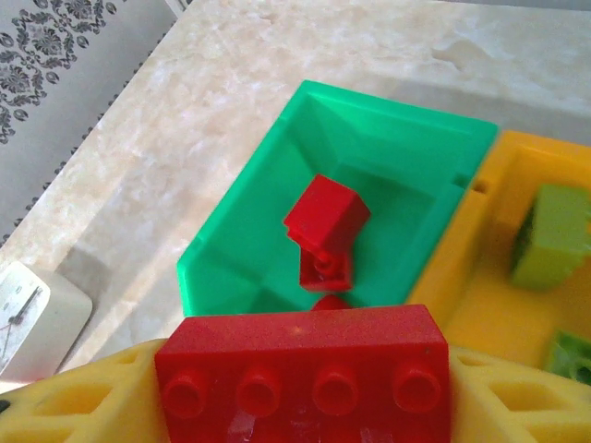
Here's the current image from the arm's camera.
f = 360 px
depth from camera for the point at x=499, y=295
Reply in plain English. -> Along the camera's viewing axis, the point at x=499, y=295 is 0.210 m out.
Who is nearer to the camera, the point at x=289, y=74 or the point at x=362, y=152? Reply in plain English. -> The nearer to the camera, of the point at x=289, y=74 and the point at x=362, y=152, is the point at x=362, y=152.
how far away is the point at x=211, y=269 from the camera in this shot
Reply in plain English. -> The distance from the camera to the point at x=211, y=269 is 0.219 m.
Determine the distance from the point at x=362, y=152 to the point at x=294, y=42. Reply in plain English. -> Measured point to point, the point at x=362, y=152 and the point at x=294, y=42 are 0.188 m apart.
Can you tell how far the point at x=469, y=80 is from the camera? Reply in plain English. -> From the lens, the point at x=469, y=80 is about 0.279 m away.
